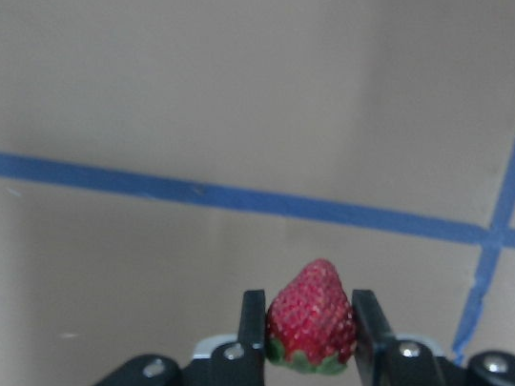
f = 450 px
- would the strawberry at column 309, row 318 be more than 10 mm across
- Yep
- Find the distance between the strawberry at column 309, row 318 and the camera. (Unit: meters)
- 0.134 m
